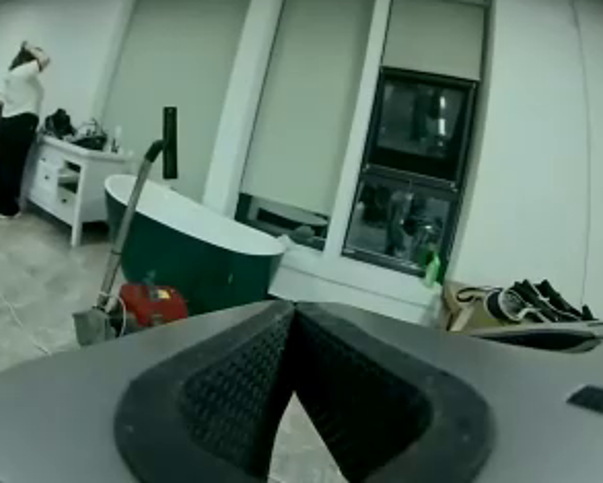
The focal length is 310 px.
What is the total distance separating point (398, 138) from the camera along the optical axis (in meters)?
2.085

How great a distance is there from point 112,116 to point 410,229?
292.7 centimetres

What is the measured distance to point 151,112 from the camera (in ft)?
8.147

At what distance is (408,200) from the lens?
7.082 feet

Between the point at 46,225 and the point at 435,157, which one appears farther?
the point at 46,225

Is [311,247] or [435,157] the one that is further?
[311,247]

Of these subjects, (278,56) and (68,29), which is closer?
(278,56)

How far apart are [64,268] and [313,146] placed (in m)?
1.948

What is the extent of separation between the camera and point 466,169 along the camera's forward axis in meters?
2.006

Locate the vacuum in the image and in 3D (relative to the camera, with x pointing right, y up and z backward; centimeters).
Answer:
(155, 303), at (-53.3, -24.8, -112.5)

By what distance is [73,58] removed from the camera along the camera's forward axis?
246.6 centimetres

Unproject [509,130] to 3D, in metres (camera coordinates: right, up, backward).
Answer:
(1.317, 0.620, -1.658)

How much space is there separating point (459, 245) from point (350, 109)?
118.4 cm

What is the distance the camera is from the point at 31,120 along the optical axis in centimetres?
191.0

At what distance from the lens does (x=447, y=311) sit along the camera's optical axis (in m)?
1.609

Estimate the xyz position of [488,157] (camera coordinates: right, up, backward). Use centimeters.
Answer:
(117.4, 46.6, -172.9)

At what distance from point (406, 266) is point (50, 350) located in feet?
6.989

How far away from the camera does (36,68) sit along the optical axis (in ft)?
5.708
